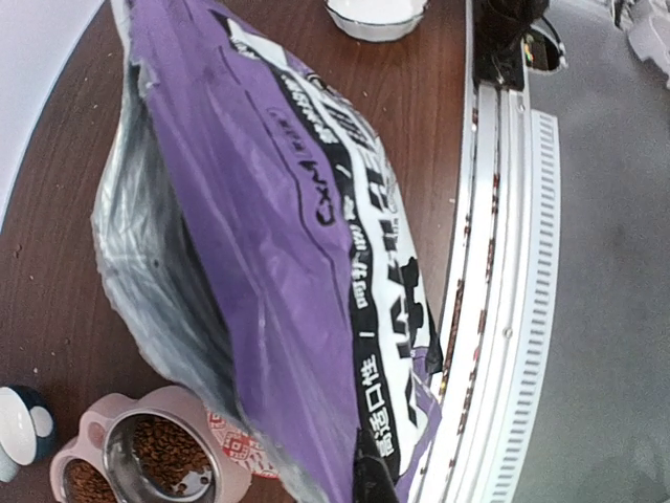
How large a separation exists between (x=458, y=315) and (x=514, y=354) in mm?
77

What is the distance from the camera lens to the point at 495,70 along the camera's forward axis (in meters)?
0.379

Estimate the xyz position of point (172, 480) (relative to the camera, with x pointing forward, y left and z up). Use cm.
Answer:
(30.7, 19.0, -24.0)

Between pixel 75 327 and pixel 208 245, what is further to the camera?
pixel 75 327

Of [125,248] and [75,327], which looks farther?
[75,327]

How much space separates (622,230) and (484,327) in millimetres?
231

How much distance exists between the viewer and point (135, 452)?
0.310m

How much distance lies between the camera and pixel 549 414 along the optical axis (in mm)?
322

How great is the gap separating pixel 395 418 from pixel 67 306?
1.550ft

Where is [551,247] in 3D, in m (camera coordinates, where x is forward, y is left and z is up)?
(0.351, -0.233, 0.017)

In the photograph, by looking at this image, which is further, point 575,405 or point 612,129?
point 612,129

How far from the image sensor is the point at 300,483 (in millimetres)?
64

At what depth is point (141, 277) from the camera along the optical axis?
7.3cm

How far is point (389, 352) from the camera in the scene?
11.9 centimetres

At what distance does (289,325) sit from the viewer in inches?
2.98

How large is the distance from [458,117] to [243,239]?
0.388 m

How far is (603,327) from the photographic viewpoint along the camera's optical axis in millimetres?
332

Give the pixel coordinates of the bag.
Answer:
(273, 241)
